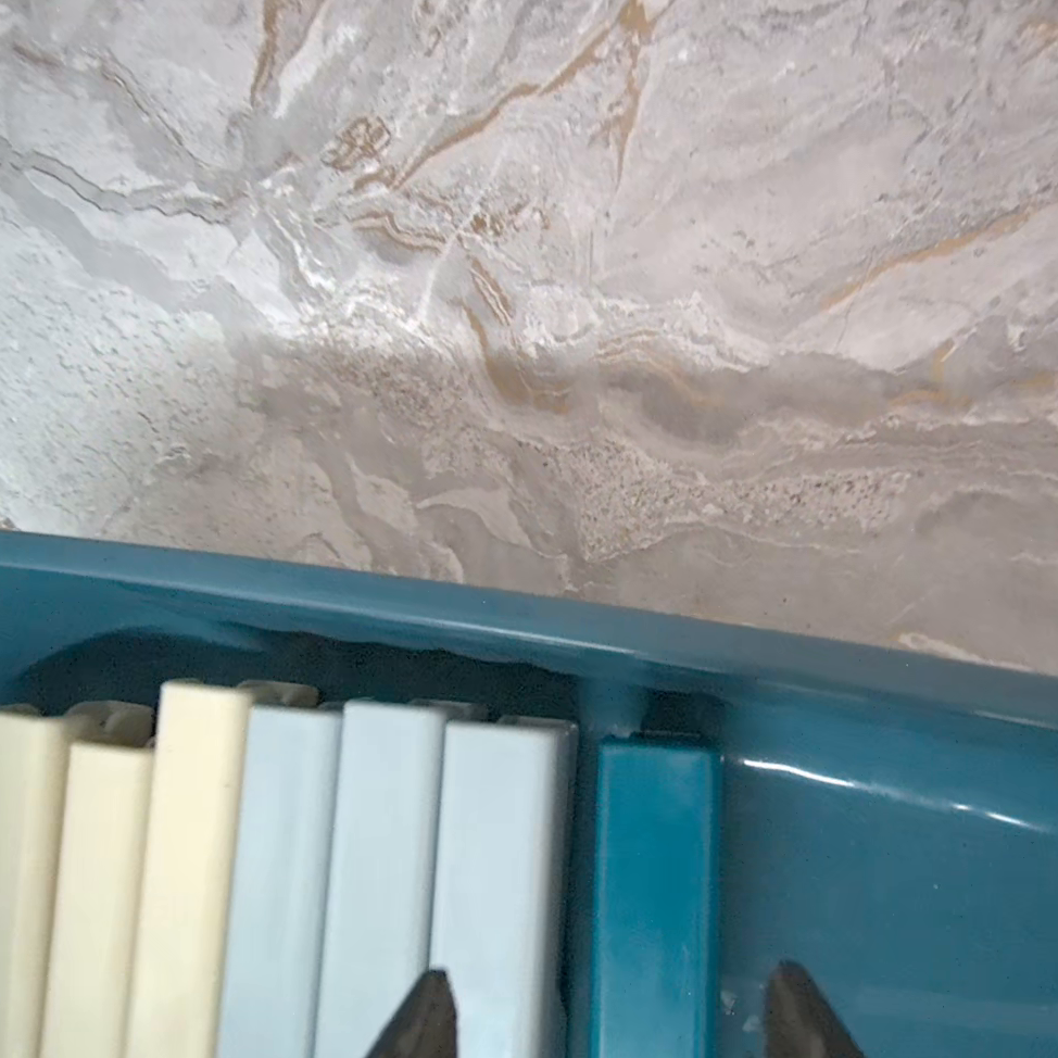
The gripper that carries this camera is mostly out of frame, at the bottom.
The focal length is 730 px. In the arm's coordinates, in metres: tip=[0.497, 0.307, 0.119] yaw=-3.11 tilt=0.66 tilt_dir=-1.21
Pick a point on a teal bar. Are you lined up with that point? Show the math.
Teal bar: at (652, 912)
Spot straight below the gripper: (691, 900)
Error right in the image ≈ -0.008 m
Error up in the image ≈ -0.003 m
Image right, in the arm's axes = (cos(yaw), sin(yaw)) = (cos(-3.11), sin(-3.11)) = (-1.000, -0.032)
Image up, in the arm's axes = (-sin(yaw), cos(yaw)) = (0.032, -1.000)
Move = error right × image right + error up × image up = -0.008 × (-1.000, -0.032) + (-0.003) × (0.032, -1.000) = (0.008, 0.003) m
New position = tip + move = (0.497, 0.307) + (0.008, 0.003) = (0.505, 0.310) m
Length of the move = √(0.008² + 0.003²) = 0.009 m
Lined up (within 0.02 m)? 0.009 < 0.02, so yes
